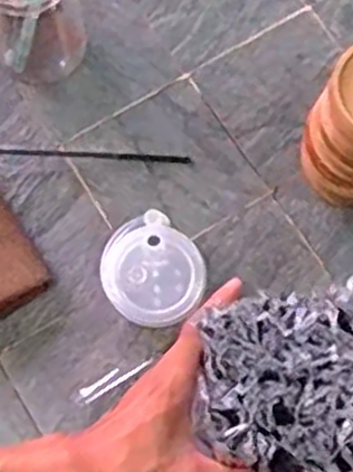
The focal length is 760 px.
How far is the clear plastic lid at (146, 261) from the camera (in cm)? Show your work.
Endpoints: (113, 233), (191, 312)
Real size ≈ 10.0 cm
Apparent size = √((191 - 113)² + (312 - 233)²) = 111 px
Depth = focal length · real size / apparent size = 760 · 10.0 / 111 = 68.5 cm
